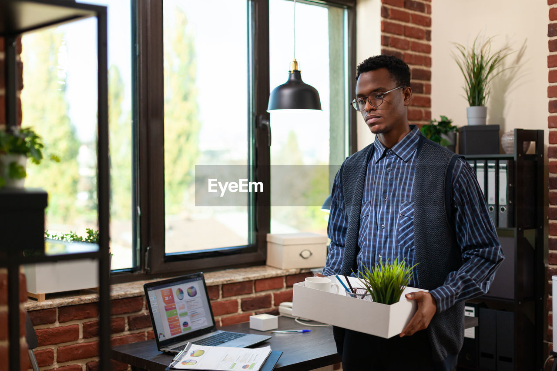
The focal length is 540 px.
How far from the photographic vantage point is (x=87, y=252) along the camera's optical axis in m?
0.93

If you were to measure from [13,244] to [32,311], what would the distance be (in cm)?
135

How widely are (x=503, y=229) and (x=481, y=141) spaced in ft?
1.68

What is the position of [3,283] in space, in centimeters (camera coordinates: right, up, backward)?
(-55, -19, -107)

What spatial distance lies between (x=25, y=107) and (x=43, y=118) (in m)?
0.10

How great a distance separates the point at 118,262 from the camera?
251 cm

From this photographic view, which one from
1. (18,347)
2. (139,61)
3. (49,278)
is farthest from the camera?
(139,61)

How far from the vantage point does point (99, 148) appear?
0.96m

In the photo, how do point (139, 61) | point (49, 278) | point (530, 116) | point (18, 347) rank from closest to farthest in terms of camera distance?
point (18, 347)
point (49, 278)
point (139, 61)
point (530, 116)

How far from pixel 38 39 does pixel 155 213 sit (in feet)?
2.98

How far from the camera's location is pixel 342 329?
178 cm

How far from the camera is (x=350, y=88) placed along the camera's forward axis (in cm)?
330

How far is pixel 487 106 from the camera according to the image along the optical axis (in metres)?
3.26

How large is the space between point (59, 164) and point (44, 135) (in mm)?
134

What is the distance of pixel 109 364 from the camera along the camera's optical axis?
38.6 inches

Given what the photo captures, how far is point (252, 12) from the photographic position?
293 centimetres

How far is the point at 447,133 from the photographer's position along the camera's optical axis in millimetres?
3143

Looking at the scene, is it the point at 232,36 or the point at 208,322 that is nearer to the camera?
the point at 208,322

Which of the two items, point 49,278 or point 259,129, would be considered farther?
point 259,129

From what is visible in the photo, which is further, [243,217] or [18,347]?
[243,217]

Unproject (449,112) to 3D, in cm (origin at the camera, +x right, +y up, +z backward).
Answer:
(109, 46, -342)

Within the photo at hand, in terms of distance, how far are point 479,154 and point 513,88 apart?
46cm

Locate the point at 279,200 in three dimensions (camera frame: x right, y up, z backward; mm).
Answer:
(4, -87, -3066)
